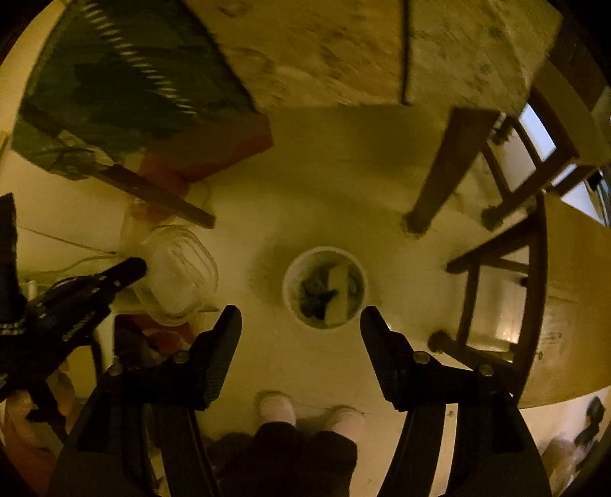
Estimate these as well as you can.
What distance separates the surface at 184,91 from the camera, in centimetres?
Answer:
approximately 15.8 centimetres
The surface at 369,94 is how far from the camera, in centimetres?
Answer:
approximately 15.8 centimetres
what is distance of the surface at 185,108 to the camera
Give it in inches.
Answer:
approximately 7.2 inches
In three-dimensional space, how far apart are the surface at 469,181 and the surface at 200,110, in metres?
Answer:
approximately 0.756 metres
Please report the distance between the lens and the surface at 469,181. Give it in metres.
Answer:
approximately 0.579 metres
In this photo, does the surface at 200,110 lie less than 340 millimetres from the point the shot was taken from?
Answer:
yes
